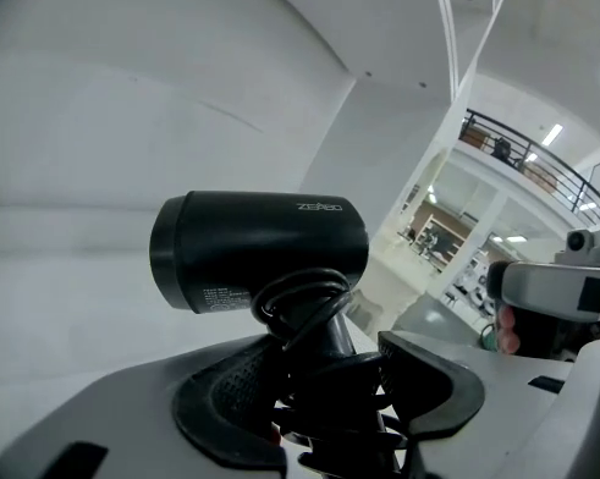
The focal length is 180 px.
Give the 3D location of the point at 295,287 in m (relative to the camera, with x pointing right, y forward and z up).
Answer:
(-0.003, 0.100, -0.027)

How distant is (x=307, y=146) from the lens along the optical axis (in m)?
0.425

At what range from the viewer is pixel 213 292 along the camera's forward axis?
0.102m

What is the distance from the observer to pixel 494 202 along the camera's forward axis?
2255 millimetres

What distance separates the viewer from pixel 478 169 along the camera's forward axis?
2.363 meters

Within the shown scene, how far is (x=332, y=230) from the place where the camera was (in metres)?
0.109

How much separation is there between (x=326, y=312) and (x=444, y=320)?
3.613 m

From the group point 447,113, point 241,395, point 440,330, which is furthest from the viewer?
point 440,330

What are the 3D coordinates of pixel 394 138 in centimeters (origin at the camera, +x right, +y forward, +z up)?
(17.9, 31.0, 20.1)

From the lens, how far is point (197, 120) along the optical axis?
25.8 centimetres

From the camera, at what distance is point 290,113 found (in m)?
0.349

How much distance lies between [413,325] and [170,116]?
296.6 centimetres

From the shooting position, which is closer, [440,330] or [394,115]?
[394,115]

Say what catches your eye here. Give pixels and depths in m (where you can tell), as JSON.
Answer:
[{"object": "cord", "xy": [303, 296]}, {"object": "balcony railing", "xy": [519, 152]}, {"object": "black hair dryer", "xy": [259, 251], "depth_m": 0.101}, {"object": "white table", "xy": [42, 286]}]

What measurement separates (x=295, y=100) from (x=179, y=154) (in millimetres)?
247

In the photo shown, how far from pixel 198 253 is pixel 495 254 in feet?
15.356

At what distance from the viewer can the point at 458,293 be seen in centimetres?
284.9

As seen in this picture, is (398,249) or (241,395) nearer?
(241,395)
